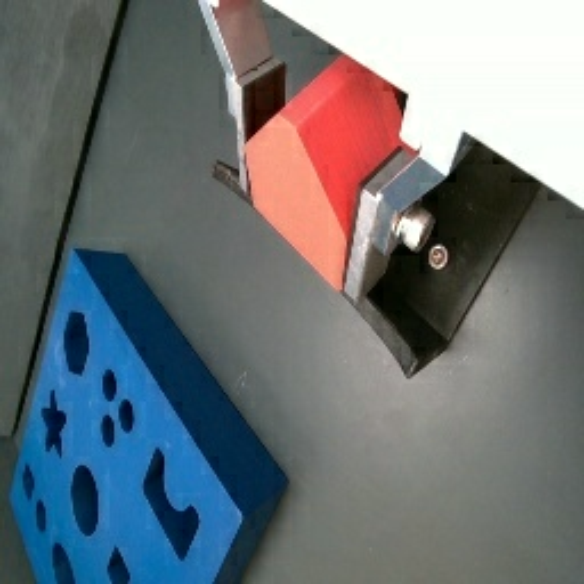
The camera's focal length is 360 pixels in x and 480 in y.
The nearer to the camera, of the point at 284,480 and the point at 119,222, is the point at 284,480.
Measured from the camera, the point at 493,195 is 17.3cm away.
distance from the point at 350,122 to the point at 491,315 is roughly 11.3cm
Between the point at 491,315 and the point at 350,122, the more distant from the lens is the point at 491,315.
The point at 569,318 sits 16.2cm from the camera.
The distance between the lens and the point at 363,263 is 11.8cm.
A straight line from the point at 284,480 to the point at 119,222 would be 24.6cm long.
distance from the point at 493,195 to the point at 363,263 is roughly 9.8cm
